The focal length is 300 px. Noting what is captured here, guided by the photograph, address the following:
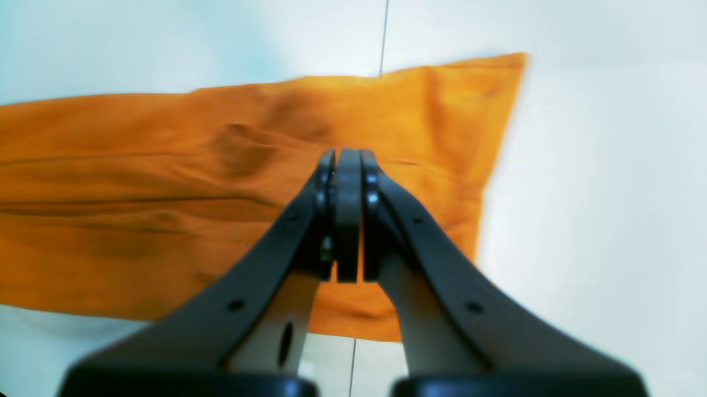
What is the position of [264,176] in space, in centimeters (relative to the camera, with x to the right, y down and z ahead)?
(-6.1, -1.5, 20.7)

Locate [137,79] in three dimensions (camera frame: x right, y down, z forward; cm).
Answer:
(-15.5, -8.6, 21.4)

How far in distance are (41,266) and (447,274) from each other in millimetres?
287

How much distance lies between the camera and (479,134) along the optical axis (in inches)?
8.15

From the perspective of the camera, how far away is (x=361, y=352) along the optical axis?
8.39 inches

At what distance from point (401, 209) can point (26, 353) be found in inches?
12.20

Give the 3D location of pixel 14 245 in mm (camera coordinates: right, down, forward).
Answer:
(-243, 33, 212)

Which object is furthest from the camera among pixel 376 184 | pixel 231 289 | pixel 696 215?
pixel 696 215

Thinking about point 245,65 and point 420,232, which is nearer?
point 420,232

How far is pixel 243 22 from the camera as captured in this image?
0.21 m

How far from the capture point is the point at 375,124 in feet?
0.68

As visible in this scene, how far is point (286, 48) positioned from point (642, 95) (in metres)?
0.25

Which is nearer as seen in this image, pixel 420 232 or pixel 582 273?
pixel 420 232

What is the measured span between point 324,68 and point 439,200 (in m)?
0.12

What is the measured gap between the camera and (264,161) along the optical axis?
0.21m

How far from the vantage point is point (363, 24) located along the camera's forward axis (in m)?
0.21

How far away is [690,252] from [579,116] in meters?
0.12

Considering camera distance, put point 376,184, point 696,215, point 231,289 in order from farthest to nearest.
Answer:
1. point 696,215
2. point 376,184
3. point 231,289

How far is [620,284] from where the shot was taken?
0.680 feet

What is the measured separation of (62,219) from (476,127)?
0.30 m

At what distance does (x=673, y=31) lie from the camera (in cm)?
20.5

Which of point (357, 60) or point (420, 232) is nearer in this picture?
point (420, 232)

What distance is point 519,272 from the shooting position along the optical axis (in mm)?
209
